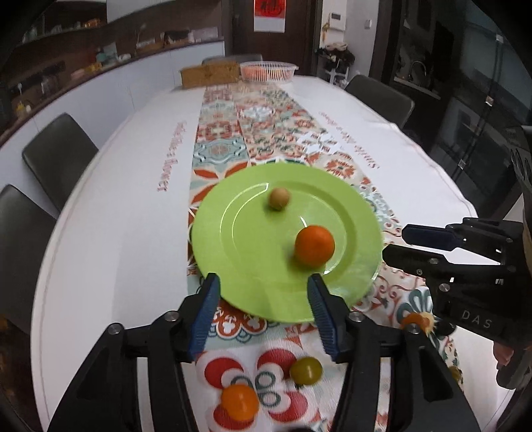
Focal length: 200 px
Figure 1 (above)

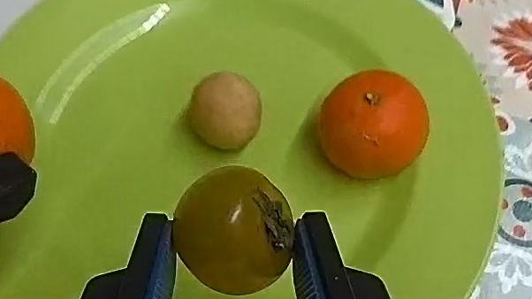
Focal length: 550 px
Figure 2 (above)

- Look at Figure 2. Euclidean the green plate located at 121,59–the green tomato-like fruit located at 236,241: 15.0 centimeters
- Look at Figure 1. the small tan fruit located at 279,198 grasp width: 2.5 centimeters
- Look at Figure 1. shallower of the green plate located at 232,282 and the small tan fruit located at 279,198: the green plate
